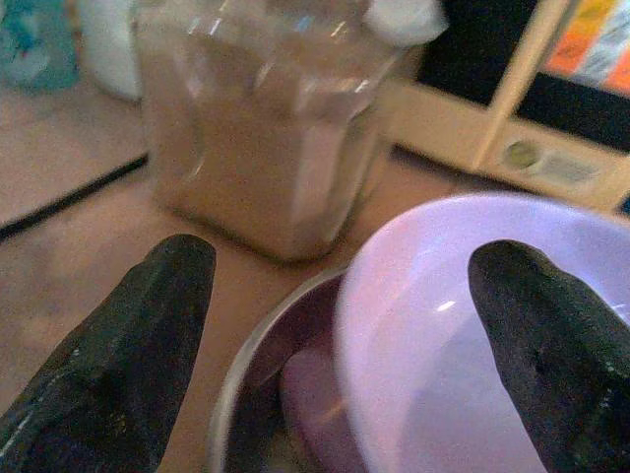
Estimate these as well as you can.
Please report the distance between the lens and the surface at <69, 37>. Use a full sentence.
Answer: In this image, the depth of the surface at <69, 37> is roughly 309 millimeters.
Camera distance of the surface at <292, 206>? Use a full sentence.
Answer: Measured from the camera, the surface at <292, 206> is 181 millimeters away.
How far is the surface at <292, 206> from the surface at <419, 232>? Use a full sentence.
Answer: The real-world distance between the surface at <292, 206> and the surface at <419, 232> is approximately 59 millimeters.
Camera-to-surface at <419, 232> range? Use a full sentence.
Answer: Along the camera's viewing axis, the surface at <419, 232> is 156 millimeters out.
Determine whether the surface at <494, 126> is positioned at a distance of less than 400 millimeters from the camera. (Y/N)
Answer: Y
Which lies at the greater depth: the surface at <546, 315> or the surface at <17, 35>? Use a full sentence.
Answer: In terms of distance to the camera, between the surface at <546, 315> and the surface at <17, 35> the larger belongs to the surface at <17, 35>.
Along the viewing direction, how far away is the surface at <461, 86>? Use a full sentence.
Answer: The distance between the lens and the surface at <461, 86> is 252 millimeters.
